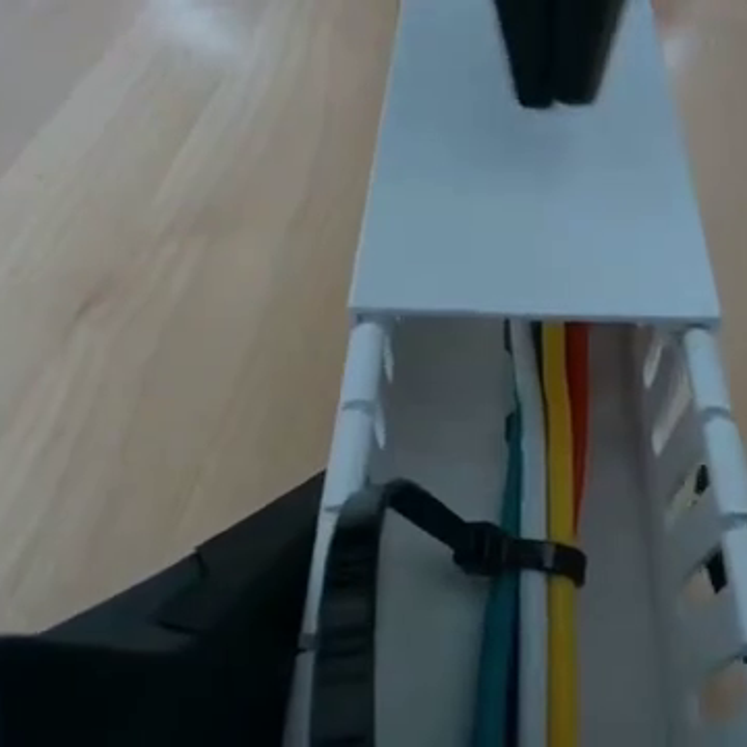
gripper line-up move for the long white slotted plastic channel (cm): 2 to the right / 1 up
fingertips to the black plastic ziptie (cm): 1
